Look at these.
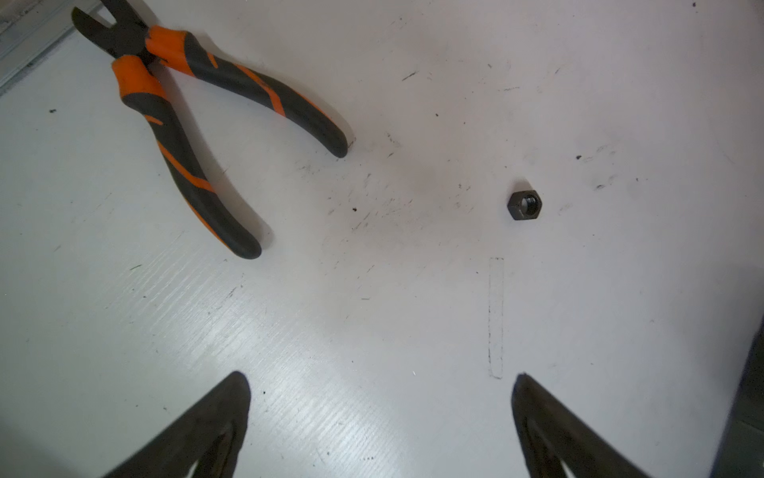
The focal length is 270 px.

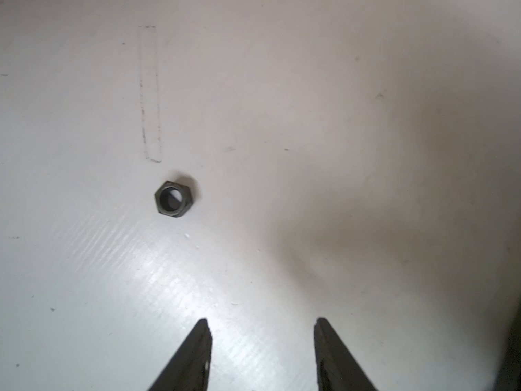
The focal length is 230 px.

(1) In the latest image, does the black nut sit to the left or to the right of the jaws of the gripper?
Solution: left
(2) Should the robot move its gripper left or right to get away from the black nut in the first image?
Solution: left
